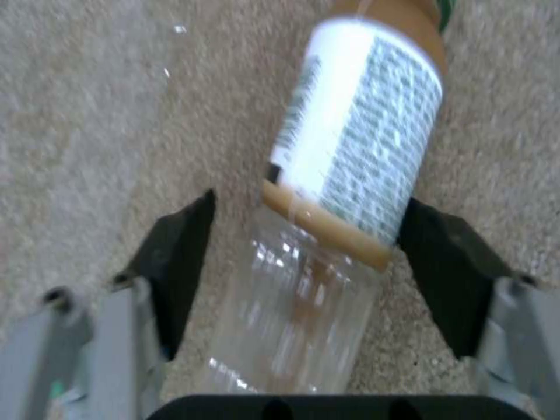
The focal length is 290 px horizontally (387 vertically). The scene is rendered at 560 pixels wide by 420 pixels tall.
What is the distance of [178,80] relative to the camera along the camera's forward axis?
153mm

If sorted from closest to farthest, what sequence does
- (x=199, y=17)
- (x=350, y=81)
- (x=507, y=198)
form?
(x=350, y=81), (x=507, y=198), (x=199, y=17)

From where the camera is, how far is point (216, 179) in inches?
5.88

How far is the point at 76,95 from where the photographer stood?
0.528ft

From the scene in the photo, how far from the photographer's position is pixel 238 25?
0.150m

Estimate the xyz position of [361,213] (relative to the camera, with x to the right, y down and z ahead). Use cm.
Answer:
(2.9, 0.1, 10.0)

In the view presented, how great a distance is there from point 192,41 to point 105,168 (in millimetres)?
72

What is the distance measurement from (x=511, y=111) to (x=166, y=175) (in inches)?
6.67

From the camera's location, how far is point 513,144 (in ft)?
0.415

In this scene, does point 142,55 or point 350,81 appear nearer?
point 350,81

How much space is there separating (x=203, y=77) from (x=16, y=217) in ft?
0.411

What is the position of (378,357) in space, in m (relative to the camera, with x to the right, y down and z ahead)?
(0.046, 0.051, 0.131)

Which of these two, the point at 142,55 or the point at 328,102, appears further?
the point at 142,55

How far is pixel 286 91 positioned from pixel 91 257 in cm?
12.7

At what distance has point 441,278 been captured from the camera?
0.096m

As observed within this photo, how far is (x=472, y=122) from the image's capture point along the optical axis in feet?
0.430

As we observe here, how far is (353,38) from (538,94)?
9.2cm

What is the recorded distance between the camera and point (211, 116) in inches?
5.92

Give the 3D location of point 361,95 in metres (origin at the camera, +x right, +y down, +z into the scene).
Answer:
(0.029, -0.031, 0.100)

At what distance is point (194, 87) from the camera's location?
0.152m

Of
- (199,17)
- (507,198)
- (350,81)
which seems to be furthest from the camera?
(199,17)

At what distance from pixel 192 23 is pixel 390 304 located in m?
0.149

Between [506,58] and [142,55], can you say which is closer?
[506,58]
